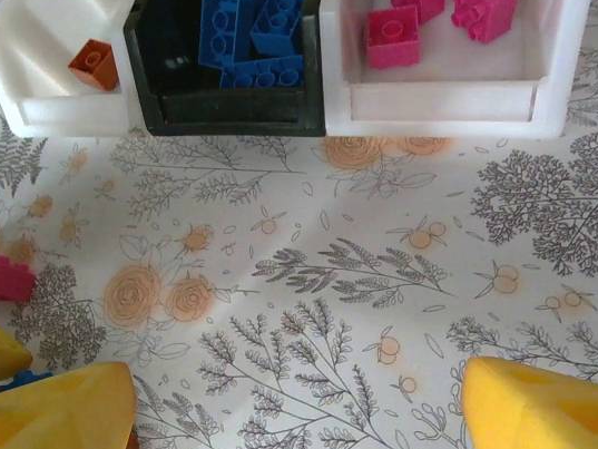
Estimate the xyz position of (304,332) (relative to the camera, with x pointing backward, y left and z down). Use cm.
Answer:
(-23.8, -0.3, 5.9)

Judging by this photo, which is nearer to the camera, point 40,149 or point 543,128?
point 543,128

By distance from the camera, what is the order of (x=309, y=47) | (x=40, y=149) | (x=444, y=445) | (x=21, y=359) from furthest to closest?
(x=40, y=149) → (x=21, y=359) → (x=309, y=47) → (x=444, y=445)

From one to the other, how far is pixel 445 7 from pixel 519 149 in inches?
4.73

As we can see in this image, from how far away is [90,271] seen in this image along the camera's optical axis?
0.950 ft

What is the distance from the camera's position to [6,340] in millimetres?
245

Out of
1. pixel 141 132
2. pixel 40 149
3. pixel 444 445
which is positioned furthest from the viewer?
pixel 40 149

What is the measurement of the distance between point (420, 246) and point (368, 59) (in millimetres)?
125

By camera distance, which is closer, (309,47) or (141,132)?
(309,47)

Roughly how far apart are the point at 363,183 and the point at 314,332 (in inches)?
3.65

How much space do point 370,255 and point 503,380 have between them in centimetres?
16.7

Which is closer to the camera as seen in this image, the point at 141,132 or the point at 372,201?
the point at 372,201

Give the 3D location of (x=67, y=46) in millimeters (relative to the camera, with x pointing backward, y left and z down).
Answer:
(-350, 191, -147)

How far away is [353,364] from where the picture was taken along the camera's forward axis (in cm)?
22.5

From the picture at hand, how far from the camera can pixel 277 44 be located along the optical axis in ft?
0.978

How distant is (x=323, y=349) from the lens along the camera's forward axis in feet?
0.761

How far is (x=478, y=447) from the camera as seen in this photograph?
9.0 cm

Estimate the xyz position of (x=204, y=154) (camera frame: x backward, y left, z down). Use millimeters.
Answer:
(-304, 67, -49)

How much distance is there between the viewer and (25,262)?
307 millimetres

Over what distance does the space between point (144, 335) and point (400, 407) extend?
5.99 inches

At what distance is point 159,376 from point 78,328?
69mm

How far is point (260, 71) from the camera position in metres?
0.285

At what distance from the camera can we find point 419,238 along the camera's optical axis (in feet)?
0.793
